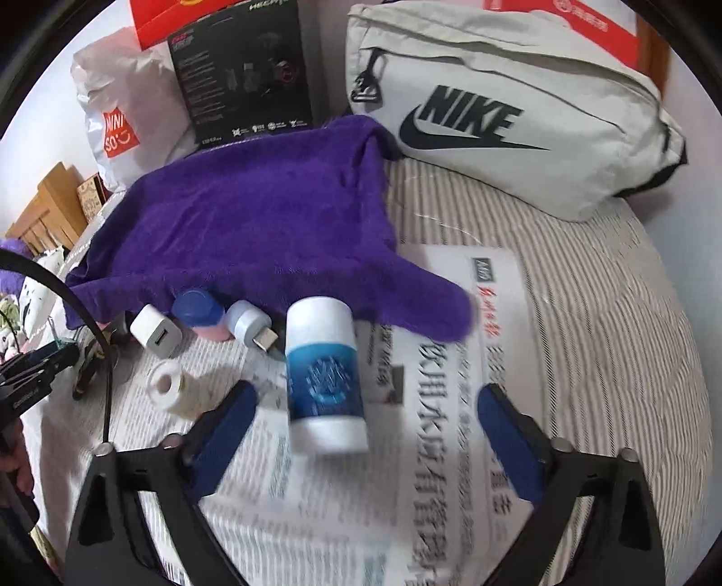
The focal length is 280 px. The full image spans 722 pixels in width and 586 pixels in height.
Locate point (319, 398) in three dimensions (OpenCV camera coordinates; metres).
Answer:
(-0.020, 0.039, 0.112)

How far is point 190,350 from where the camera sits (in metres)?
0.164

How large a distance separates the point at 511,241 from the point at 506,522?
202 millimetres

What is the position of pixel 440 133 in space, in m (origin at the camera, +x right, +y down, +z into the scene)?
(0.070, -0.166, 0.222)

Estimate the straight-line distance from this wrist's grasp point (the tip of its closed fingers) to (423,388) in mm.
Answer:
33

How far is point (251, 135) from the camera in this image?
347 mm

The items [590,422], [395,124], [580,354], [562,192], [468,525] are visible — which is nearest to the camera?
[468,525]

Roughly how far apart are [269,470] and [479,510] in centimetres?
11.0

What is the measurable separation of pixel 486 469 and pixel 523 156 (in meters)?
0.244

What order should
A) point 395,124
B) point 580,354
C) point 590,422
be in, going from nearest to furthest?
point 590,422
point 580,354
point 395,124

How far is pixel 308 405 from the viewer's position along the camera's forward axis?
4.33 inches

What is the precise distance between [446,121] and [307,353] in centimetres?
23.5

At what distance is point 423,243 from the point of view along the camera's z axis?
20.3 cm

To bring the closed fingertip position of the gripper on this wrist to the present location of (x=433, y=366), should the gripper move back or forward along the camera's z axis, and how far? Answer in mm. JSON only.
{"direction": "forward", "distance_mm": 20}

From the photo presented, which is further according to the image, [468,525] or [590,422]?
[590,422]

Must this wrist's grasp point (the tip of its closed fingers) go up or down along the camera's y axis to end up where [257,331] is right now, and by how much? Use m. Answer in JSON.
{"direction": "up", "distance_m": 0.022}

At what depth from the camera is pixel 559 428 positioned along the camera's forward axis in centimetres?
12.3

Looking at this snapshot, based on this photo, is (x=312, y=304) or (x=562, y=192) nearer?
(x=312, y=304)

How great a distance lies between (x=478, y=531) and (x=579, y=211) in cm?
28.0

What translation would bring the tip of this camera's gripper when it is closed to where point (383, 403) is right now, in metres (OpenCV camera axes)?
(0.008, 0.015, 0.012)

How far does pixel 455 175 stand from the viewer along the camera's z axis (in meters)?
0.258

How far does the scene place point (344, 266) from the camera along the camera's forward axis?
0.145 metres

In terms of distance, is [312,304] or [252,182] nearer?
[312,304]

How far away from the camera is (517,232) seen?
0.688 feet

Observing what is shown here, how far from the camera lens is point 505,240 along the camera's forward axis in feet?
0.667

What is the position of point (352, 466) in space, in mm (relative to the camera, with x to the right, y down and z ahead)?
(-7, 80, 123)

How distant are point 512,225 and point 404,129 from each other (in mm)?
143
